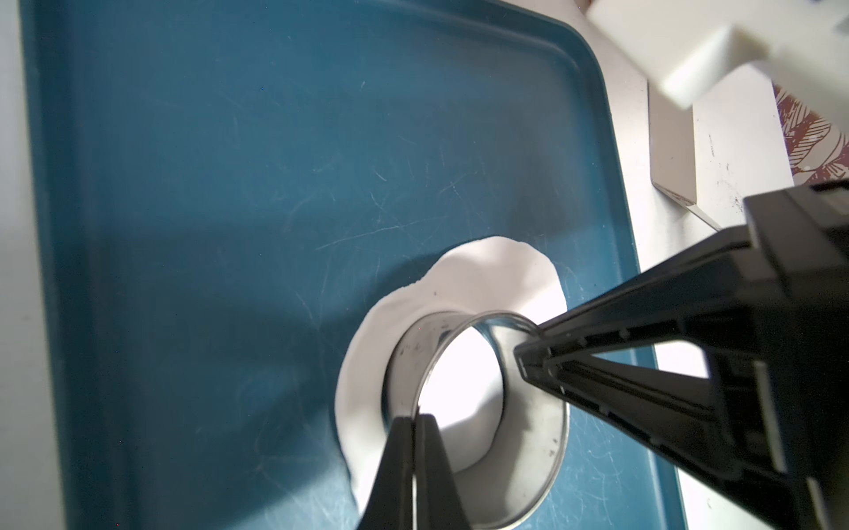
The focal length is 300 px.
Please find the distance between the blue board located at <272, 151> and the gripper's fingertips.
Answer:
10.4 centimetres
